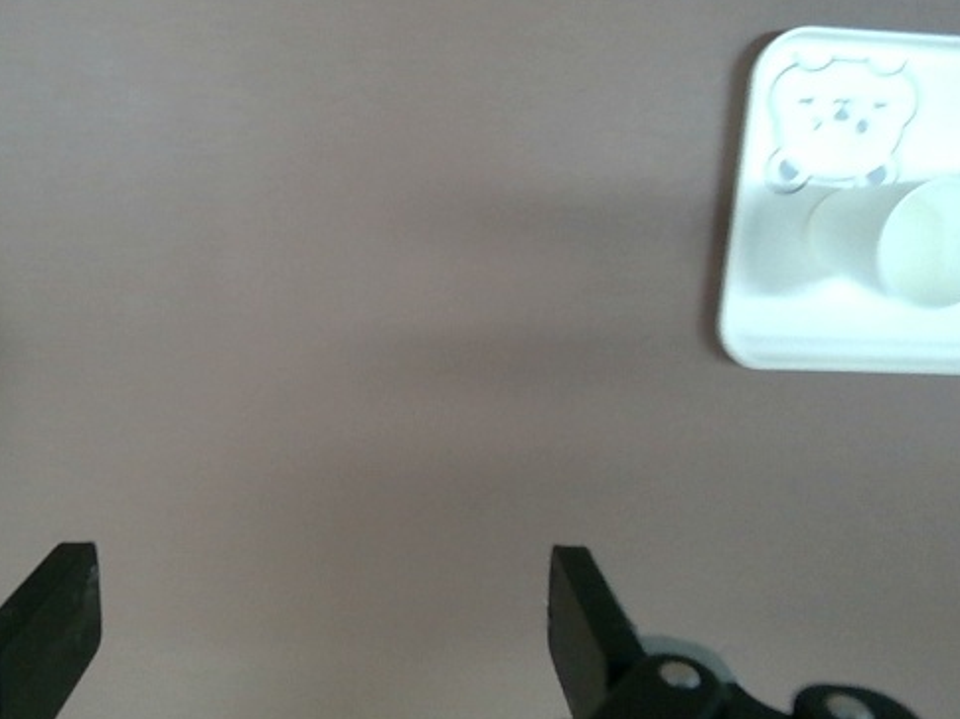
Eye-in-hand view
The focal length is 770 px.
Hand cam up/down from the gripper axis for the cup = up
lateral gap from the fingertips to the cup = right by 12.9 in
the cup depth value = 17.5 in
